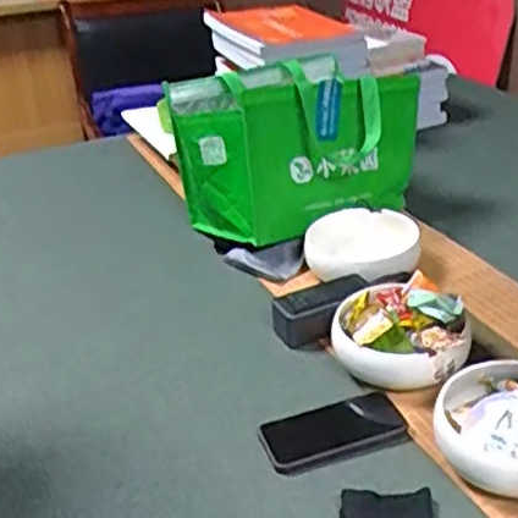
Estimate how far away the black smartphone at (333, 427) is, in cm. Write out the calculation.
Edge pixels: (266, 451), (399, 412)
Real size across the view ~ 14.6 cm
Apparent size = sqrt((399 - 266)**2 + (451 - 412)**2) = 139 px
Focal length ~ 800 px
Depth = focal length * real size / apparent size = 800 * 14.6 / 139 = 84.0 cm
